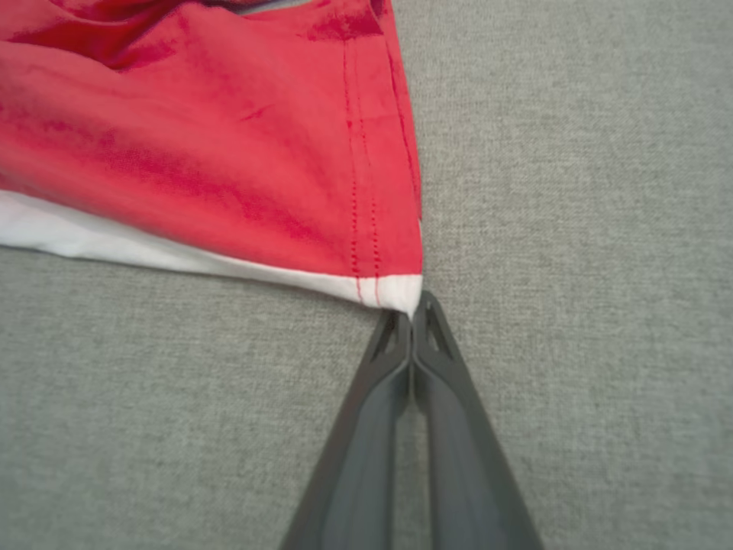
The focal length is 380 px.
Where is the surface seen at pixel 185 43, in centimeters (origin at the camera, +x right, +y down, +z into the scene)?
(-7.5, -9.7, 16.0)

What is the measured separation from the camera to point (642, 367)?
0.09 m

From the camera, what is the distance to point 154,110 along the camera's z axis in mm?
139

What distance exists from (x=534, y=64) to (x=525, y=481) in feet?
0.46

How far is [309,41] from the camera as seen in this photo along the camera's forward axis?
156 millimetres

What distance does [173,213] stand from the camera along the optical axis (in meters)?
0.12

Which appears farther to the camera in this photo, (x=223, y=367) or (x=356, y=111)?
(x=356, y=111)

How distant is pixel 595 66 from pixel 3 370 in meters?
0.23

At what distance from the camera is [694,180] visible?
0.10m

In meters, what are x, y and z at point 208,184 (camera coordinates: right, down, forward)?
(-0.050, -0.029, 0.124)

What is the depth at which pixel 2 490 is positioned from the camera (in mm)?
108

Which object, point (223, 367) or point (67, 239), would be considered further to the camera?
point (67, 239)

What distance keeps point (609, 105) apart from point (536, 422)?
108mm

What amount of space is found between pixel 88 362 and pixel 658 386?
0.15m

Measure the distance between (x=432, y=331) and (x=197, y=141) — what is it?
99 mm

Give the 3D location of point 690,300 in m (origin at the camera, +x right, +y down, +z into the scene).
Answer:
(0.082, 0.007, 0.088)

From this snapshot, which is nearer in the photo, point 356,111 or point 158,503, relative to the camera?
point 158,503

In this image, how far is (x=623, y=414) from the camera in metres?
0.08

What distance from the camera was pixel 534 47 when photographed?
0.463 ft

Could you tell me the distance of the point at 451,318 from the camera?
98 millimetres

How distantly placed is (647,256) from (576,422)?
0.05 meters
